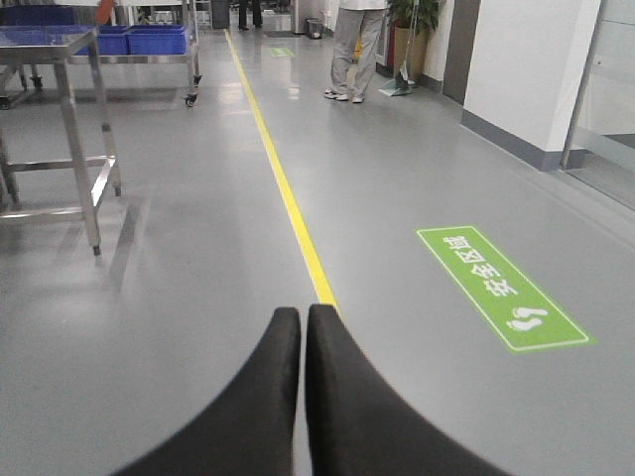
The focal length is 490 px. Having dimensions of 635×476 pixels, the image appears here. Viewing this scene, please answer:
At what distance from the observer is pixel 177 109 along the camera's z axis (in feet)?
12.66

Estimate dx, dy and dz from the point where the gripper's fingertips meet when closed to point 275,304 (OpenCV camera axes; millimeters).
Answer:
(-99, 266, 1516)

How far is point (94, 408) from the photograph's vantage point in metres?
1.25

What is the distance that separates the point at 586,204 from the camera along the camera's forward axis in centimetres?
237.5

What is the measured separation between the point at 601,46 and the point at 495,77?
72.1 centimetres

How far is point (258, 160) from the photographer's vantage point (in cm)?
287.8

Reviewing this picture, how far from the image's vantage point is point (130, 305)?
64.13 inches

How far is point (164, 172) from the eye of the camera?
2701 mm

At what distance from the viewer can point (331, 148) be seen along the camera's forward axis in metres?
3.08

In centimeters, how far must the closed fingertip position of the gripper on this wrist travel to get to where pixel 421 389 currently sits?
131.0

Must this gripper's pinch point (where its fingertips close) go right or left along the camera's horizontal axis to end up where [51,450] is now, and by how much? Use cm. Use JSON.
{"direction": "left", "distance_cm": 58.4}

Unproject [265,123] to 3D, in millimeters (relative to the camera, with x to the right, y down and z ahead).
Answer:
(-286, -672, 3541)

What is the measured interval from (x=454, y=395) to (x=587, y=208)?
1.49 m

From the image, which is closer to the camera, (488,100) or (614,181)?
(614,181)

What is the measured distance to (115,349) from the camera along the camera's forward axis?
1.44 m

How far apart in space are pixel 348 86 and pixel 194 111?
1331mm

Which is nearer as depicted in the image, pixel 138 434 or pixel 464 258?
pixel 138 434

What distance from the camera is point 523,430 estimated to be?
120.4cm

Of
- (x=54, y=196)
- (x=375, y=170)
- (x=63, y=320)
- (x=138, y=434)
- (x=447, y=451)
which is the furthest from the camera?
(x=375, y=170)

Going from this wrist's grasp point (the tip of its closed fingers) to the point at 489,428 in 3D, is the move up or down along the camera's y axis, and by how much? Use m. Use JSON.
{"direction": "down", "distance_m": 0.490}

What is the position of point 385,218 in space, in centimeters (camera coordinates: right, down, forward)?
(36.5, 1.0, 222.2)

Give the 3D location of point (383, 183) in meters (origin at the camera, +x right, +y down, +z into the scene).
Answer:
(0.411, -0.171, 2.572)

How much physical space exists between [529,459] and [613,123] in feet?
6.34

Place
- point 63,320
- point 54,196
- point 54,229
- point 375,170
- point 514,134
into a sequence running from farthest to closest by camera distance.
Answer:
point 514,134, point 375,170, point 54,196, point 54,229, point 63,320

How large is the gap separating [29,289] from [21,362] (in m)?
0.39

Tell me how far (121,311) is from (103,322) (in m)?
0.07

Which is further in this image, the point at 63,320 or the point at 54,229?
the point at 54,229
